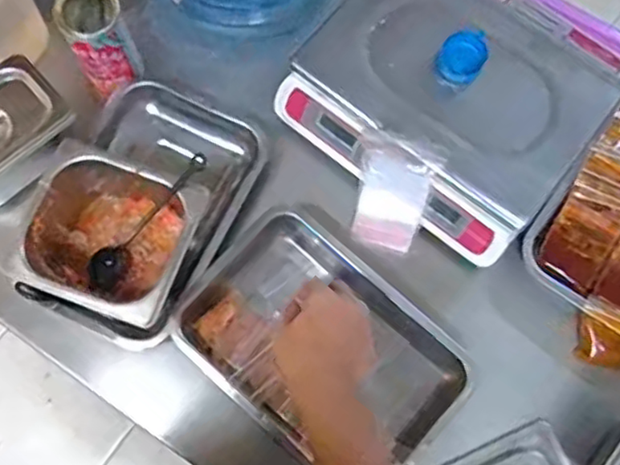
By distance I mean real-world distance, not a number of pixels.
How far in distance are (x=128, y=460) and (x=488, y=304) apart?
1.053m

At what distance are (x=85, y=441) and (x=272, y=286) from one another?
97.5cm

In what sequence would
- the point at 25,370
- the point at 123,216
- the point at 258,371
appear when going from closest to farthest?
the point at 258,371
the point at 123,216
the point at 25,370

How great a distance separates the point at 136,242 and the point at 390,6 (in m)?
0.408

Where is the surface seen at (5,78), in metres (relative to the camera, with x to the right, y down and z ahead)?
(-0.337, -0.170, 0.704)

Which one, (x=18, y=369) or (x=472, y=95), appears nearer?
(x=472, y=95)

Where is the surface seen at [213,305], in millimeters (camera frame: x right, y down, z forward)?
(-112, 85, 736)

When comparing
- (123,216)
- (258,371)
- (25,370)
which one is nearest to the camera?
(258,371)

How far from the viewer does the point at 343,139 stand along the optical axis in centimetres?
75.8

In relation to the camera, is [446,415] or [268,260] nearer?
[446,415]

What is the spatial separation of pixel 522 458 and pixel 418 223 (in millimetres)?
289

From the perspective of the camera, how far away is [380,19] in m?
0.751

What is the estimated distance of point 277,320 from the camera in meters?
0.683

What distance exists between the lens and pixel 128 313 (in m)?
0.653

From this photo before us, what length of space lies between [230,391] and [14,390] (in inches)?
41.44

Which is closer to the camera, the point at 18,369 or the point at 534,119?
the point at 534,119

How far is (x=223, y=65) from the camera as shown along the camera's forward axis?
0.874 meters

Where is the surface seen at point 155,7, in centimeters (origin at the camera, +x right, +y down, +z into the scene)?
(-20.1, -29.2, 82.5)

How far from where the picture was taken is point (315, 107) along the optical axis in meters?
0.759

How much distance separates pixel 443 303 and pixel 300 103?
0.297 m

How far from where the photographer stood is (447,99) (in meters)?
0.737

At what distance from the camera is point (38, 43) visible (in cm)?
90.7

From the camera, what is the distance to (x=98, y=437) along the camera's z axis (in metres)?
1.494
